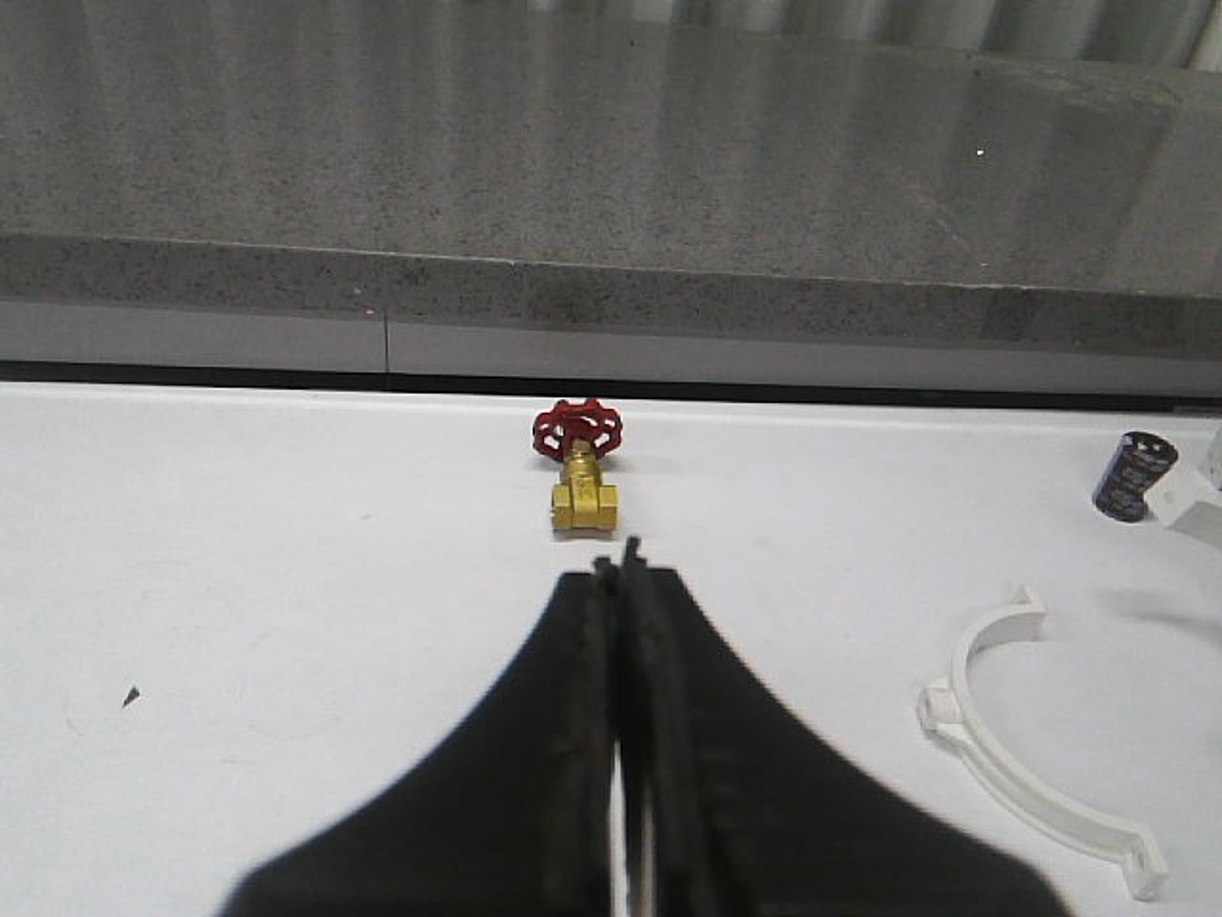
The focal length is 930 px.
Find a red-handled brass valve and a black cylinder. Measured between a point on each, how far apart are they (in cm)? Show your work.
Red-handled brass valve: at (575, 434), depth ≈ 53.0 cm
Black cylinder: at (1142, 457), depth ≈ 52.9 cm
Offset across the image ≈ 31.8 cm
Depth offset = 53.0 − 52.9 = 0.1 cm
Total distance = √(offset across the image² + depth offset²) = √(31.8² + 0.1²) = 31.8 cm
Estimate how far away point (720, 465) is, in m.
0.567
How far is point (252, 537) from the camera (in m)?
0.477
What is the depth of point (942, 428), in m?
0.624
